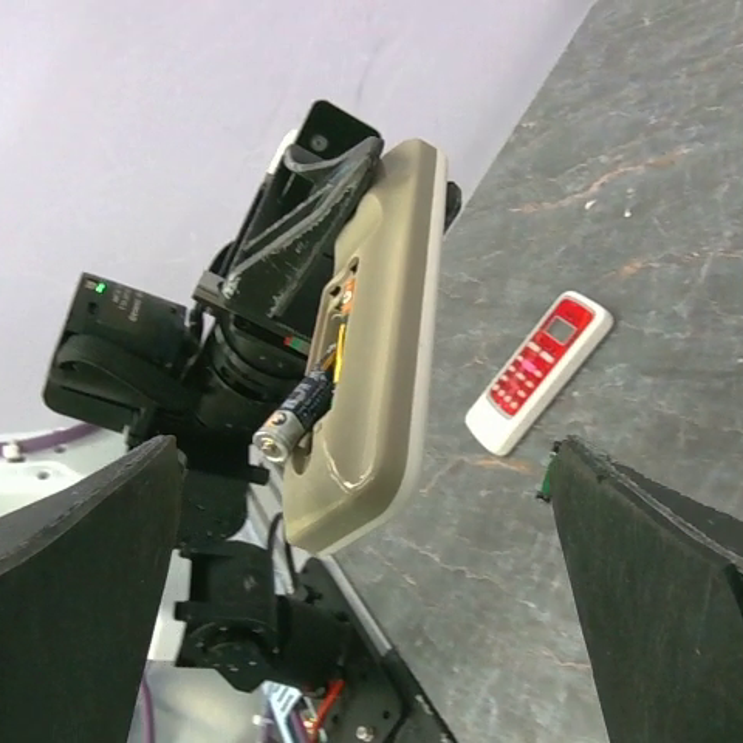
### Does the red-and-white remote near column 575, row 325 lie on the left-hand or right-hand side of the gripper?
Right

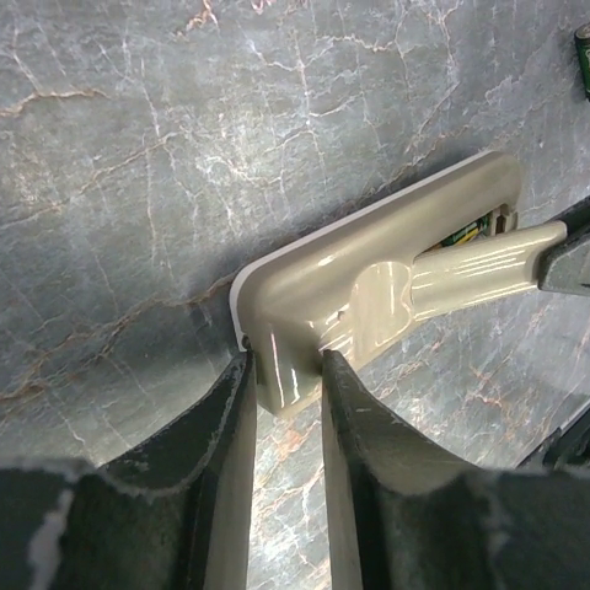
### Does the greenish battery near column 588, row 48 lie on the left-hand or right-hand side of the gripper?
Right

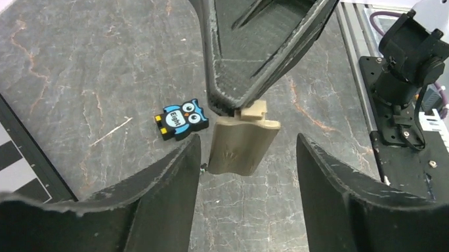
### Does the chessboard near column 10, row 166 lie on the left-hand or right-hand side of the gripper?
Left

